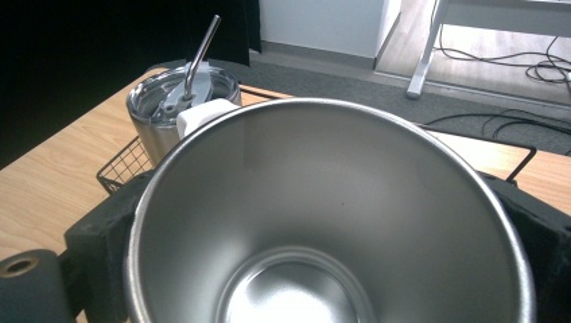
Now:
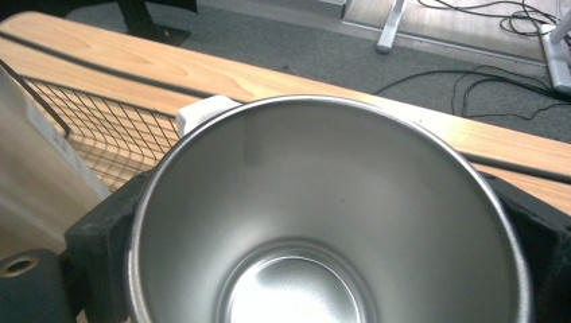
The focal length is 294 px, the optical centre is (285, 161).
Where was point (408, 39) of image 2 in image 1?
[436, 87]
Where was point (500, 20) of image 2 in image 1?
[525, 69]
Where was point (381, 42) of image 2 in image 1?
[411, 89]
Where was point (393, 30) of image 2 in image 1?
[422, 79]
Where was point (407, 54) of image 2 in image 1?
[435, 100]
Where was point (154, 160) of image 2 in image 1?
hidden
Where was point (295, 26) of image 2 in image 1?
[331, 76]
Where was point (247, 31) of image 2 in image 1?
[289, 81]
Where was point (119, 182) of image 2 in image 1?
hidden
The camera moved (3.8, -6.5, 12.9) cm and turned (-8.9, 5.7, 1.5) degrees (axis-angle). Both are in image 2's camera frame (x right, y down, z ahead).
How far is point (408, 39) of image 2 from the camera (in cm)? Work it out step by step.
In image 1: (436, 87)
Lens distortion: small
With the camera's turn undone = (436, 87) rotated by (8.9, -5.7, -1.5) degrees = (405, 37)
Parallax in x = 405 - 408 = -3 px, too small to triangulate
Depth ≈ 150.7 cm
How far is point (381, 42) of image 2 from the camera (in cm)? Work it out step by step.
In image 1: (411, 89)
Lens distortion: small
With the camera's turn undone = (411, 89) rotated by (8.9, -5.7, -1.5) degrees = (381, 39)
Parallax in y = 39 - 42 = -3 px, too small to triangulate
Depth ≈ 140.8 cm
